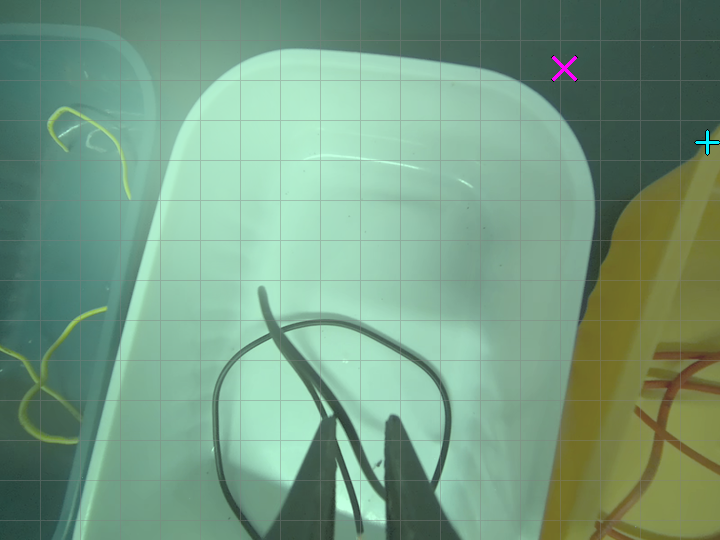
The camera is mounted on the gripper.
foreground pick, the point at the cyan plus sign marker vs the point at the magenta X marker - The point at the cyan plus sign marker
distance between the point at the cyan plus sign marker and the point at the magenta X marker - 0.095m
